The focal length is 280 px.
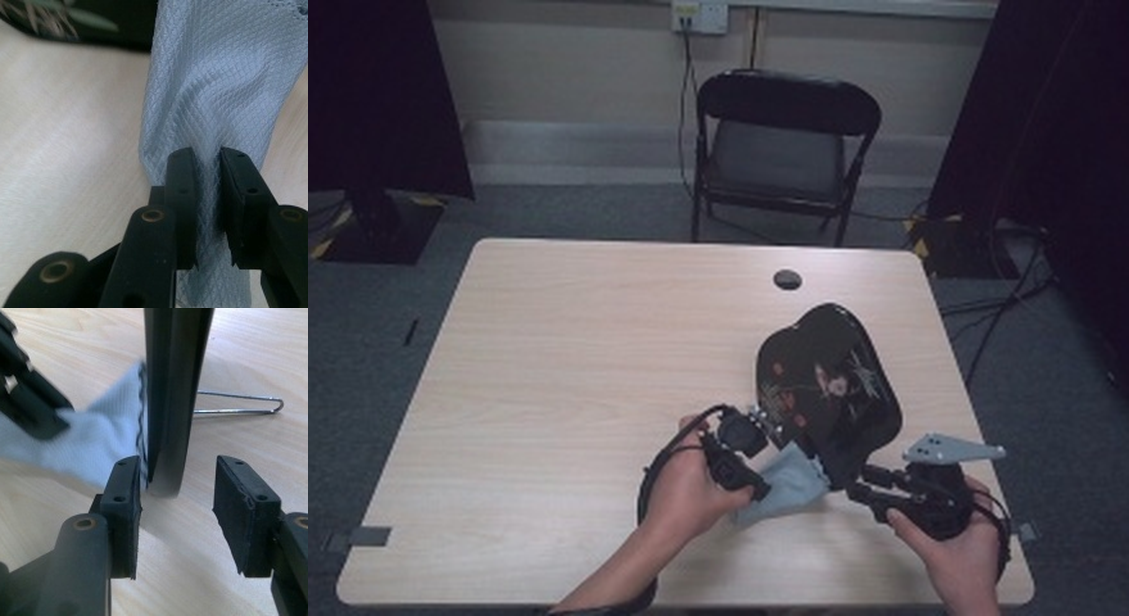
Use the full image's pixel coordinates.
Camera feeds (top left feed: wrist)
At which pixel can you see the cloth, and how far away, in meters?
[222,96], 0.098 meters

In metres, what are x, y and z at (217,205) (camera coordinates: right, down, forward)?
(0.022, 0.018, 0.096)

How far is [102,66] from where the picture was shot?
138 millimetres

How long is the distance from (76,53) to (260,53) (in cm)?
8.5

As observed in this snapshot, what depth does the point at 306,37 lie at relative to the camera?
0.098 meters

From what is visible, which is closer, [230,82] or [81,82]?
[230,82]

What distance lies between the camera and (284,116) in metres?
0.149

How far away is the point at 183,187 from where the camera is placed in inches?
3.17

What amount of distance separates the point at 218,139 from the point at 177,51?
33mm

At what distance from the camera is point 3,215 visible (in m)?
0.120

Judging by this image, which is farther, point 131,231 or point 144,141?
point 144,141

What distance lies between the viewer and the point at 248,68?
10.1cm

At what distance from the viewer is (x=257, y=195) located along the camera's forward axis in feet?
0.235

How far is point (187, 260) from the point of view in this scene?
7.7cm

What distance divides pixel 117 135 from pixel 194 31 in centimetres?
6.0

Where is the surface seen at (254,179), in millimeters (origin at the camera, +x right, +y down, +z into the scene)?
(29, 7, 79)

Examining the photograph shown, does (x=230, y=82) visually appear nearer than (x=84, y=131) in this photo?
Yes

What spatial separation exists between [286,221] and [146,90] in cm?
6.0
